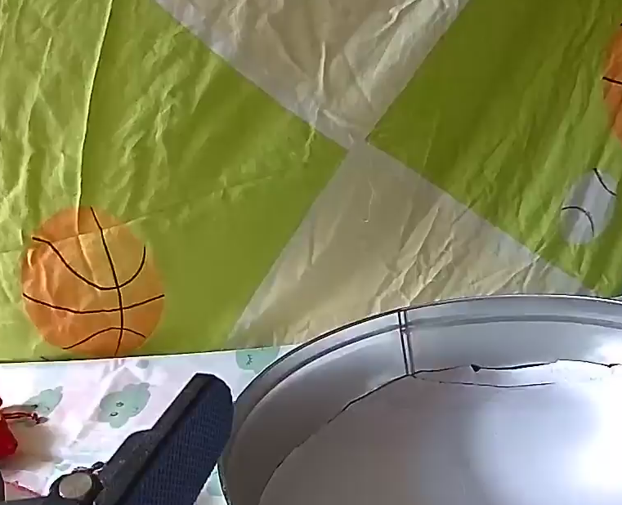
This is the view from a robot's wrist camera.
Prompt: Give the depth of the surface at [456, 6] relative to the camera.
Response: ~0.353 meters

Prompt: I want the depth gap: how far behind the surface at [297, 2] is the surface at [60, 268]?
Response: ~0.057 meters

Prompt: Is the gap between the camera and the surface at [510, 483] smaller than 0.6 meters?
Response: Yes

